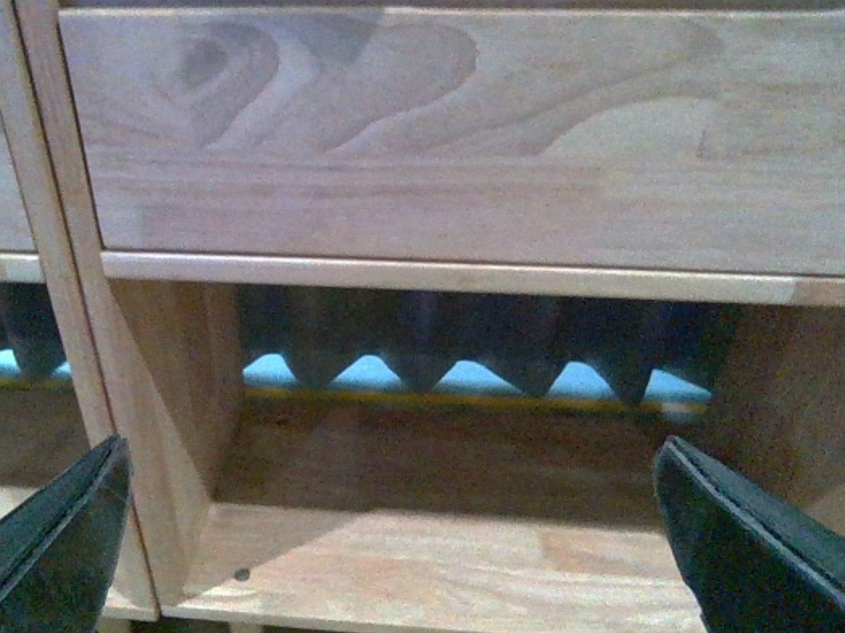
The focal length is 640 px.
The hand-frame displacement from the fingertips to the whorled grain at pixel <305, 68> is 2.3 centimeters to the left, 1.8 centimeters up and 25.5 centimeters forward.
